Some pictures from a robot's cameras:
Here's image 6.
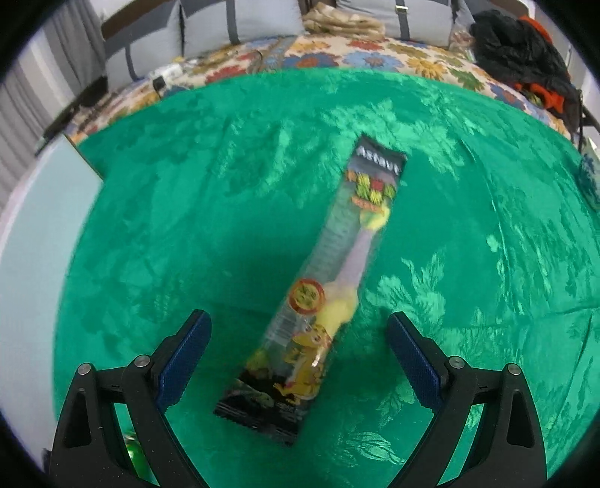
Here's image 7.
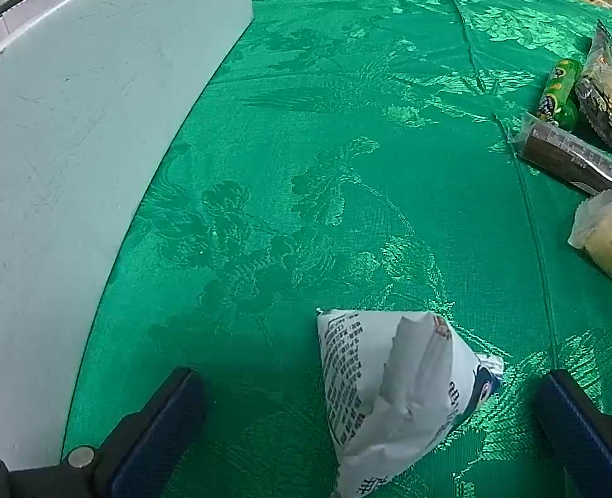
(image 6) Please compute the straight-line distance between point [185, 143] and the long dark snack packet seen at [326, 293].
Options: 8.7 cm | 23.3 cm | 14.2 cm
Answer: 23.3 cm
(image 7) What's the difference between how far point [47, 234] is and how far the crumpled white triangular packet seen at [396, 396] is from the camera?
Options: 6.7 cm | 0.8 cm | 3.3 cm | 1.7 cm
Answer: 3.3 cm
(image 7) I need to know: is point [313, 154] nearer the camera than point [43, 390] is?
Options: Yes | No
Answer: No
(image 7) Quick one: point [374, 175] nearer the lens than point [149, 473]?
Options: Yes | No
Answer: No
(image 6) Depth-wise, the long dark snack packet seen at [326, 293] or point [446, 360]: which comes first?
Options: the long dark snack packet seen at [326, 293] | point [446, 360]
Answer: point [446, 360]
